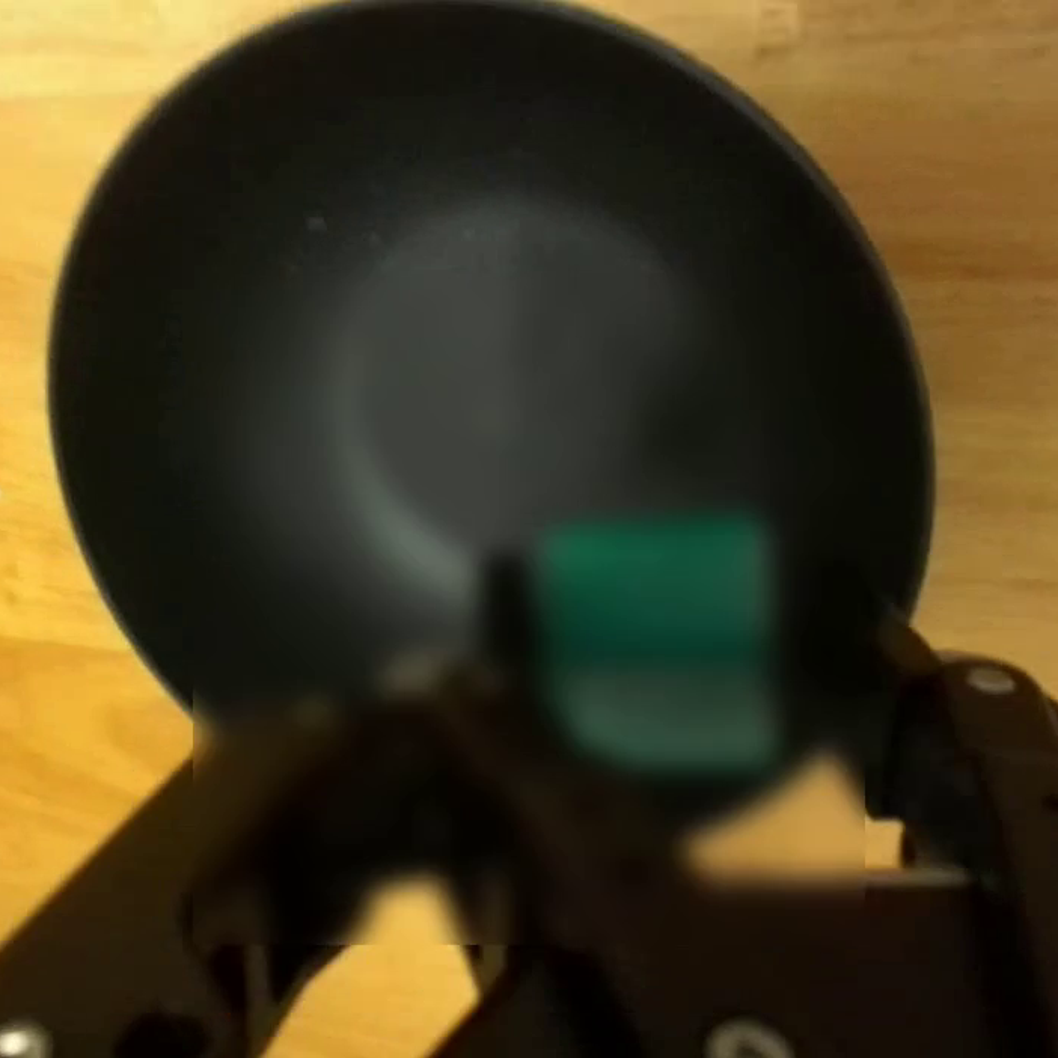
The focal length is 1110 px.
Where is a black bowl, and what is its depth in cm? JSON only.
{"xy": [184, 377], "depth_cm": 25.0}
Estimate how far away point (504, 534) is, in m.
0.270
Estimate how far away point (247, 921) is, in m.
0.097
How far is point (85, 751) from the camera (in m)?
0.358
